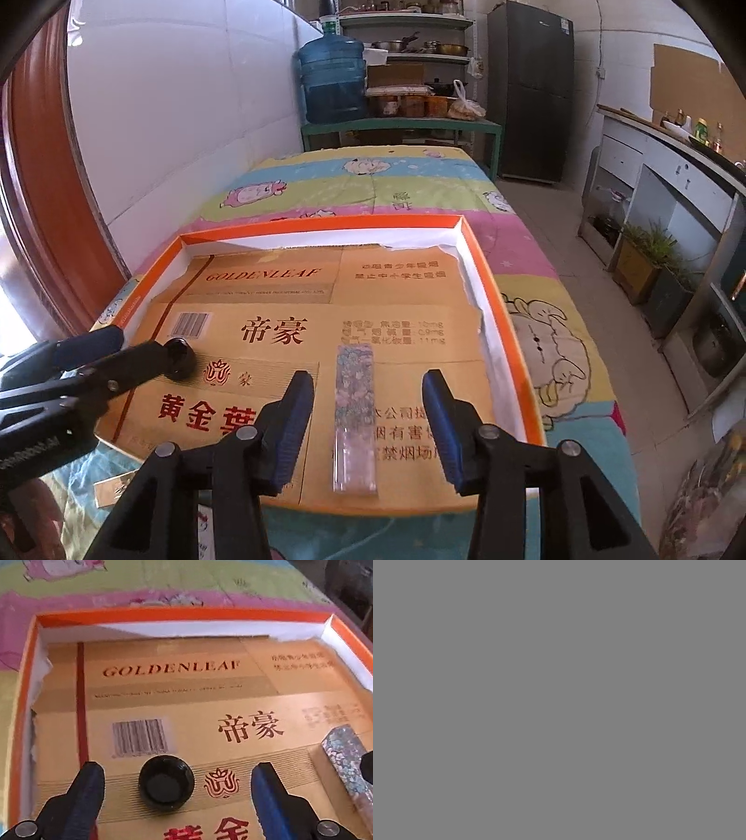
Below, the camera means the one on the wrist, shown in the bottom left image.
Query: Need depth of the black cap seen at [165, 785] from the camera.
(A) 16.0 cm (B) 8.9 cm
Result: (A) 16.0 cm
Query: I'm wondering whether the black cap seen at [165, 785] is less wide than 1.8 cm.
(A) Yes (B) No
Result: (B) No
